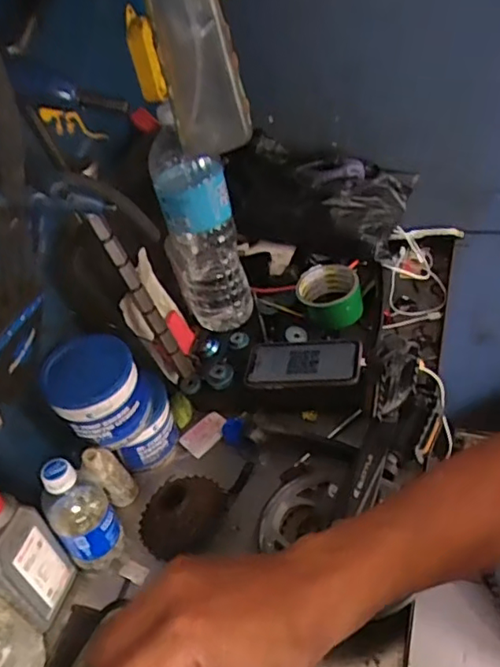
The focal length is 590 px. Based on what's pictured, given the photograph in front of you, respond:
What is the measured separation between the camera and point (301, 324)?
0.827m

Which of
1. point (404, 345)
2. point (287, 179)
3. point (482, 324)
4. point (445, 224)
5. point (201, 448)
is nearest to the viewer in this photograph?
point (404, 345)

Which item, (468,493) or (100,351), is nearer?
(468,493)

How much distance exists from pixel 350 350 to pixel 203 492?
26.4 cm

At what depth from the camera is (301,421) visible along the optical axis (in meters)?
0.783

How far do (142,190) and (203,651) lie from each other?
0.618m

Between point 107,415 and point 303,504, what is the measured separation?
0.238 metres

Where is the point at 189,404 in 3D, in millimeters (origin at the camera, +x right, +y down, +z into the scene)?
(-83, 97, 803)

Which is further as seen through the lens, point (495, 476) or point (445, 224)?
point (445, 224)

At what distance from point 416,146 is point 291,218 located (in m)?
0.204

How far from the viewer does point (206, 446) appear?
77.3 centimetres

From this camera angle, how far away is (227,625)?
26.6 centimetres

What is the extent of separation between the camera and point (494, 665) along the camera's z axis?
50.49 inches

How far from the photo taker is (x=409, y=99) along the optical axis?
0.674 m

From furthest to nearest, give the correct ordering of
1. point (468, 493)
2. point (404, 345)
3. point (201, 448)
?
point (201, 448)
point (404, 345)
point (468, 493)

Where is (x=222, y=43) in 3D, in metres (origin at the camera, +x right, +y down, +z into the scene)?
(-0.019, -0.204, 0.421)

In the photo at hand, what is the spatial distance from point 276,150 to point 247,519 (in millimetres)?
594

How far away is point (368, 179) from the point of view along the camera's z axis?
916mm

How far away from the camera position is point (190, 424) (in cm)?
81.1

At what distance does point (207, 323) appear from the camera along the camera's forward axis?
853 mm

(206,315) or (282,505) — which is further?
(206,315)

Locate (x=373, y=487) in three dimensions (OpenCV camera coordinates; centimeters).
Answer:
(13.7, 17.1, 64.2)

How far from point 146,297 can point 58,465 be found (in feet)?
0.726
